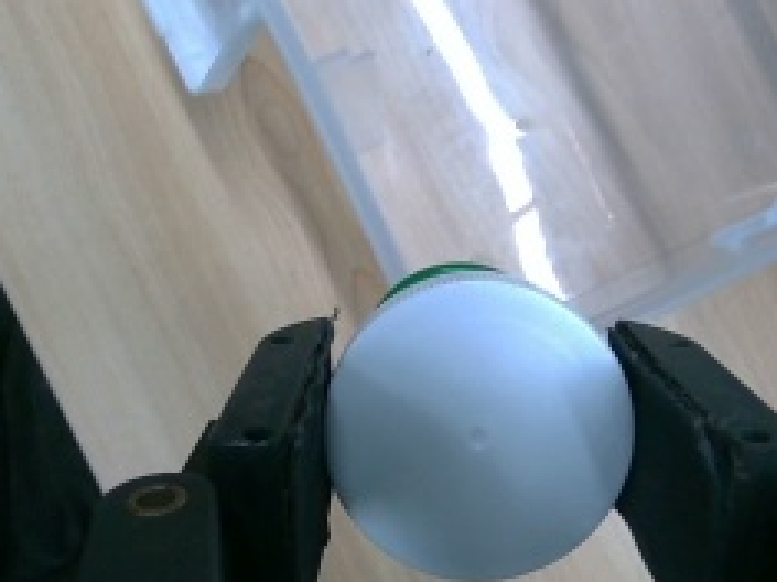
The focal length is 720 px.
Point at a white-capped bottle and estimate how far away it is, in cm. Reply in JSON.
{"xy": [477, 428], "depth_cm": 8.5}
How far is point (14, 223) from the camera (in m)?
0.295
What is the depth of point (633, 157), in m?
0.291
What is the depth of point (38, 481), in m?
0.368
